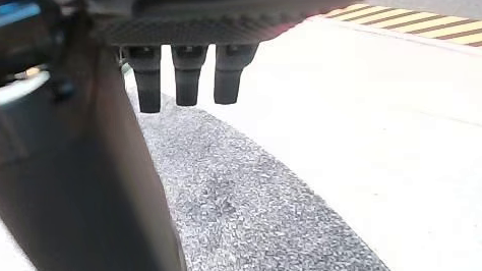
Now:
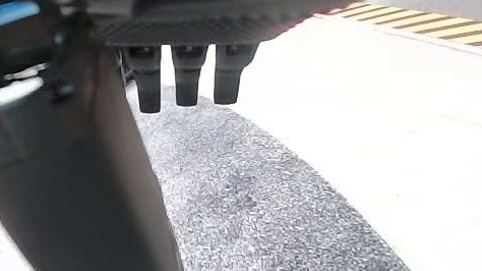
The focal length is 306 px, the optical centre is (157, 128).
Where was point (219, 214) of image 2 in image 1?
[198, 222]
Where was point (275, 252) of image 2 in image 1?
[256, 260]
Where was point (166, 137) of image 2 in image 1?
hidden
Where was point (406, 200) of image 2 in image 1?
[384, 199]
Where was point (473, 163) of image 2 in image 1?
[448, 158]
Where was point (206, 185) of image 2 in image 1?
[184, 192]
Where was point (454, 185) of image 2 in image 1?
[430, 182]
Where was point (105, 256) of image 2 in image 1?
on the gripper
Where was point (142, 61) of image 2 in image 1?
on the gripper
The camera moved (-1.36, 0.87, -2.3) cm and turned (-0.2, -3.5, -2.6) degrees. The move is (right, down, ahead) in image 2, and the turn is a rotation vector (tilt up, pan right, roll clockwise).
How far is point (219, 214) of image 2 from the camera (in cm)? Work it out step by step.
In image 1: (198, 222)
Lens distortion: small
With the camera's turn undone = (198, 222) rotated by (0.2, 3.5, 2.6) degrees = (213, 224)
Shift in y = 224 - 214 = 10 px
Pixels from centre = 224 - 128 = 96 px
Depth = (focal length * move down - pixels from centre * move ahead) / shift = (306 * 0.87 - 96 * (-2.3)) / 10 = (266.22 - (-220.8)) / 10 = 487.02 / 10 = 48.7 cm
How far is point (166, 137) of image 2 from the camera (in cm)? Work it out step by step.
In image 1: hidden, so can't triangulate
Depth by eye: about 70.6 cm
